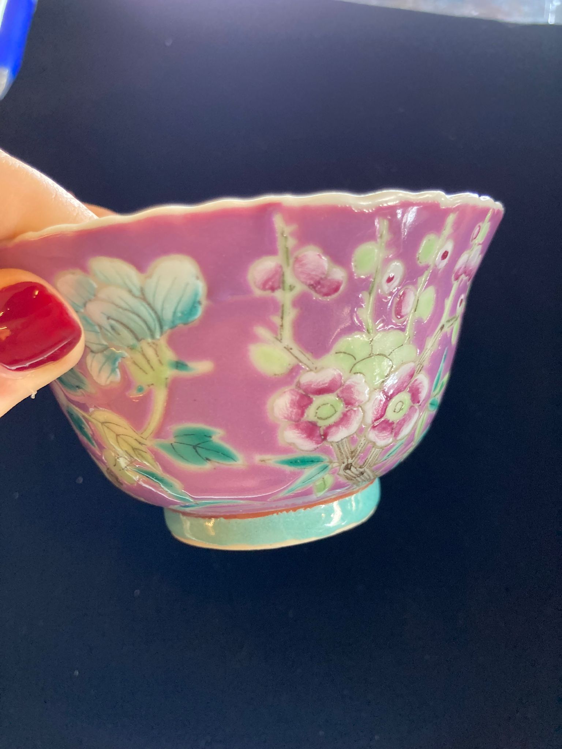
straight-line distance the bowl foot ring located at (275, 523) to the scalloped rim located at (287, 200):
8.6 centimeters
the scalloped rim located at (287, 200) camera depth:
17.0 centimeters
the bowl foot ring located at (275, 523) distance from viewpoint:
22.3 centimeters
